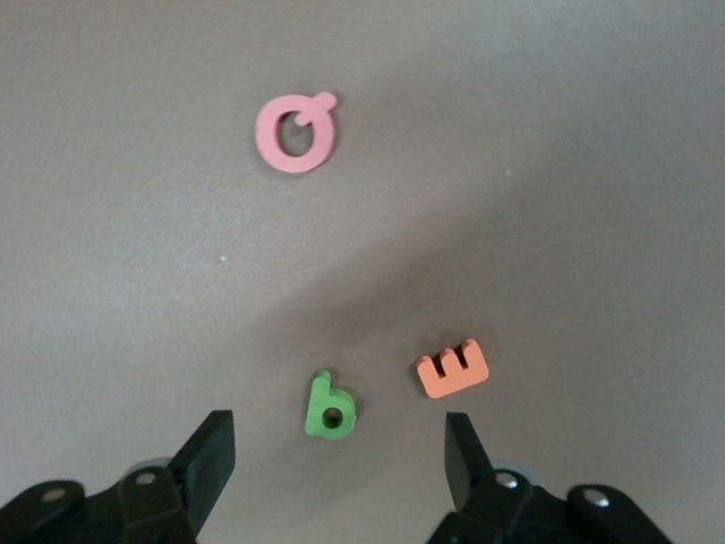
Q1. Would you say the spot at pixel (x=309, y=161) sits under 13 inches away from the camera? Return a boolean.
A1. True

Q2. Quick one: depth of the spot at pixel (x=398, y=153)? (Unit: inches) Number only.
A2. 7.7

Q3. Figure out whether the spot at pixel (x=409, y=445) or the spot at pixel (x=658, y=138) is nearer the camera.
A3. spot at pixel (x=658, y=138)

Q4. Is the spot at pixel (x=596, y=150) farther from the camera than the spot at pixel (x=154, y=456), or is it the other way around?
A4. spot at pixel (x=154, y=456)

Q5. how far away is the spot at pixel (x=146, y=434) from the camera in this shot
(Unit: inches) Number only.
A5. 8.9

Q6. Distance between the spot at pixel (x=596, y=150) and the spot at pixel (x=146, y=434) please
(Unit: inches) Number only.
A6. 10.2

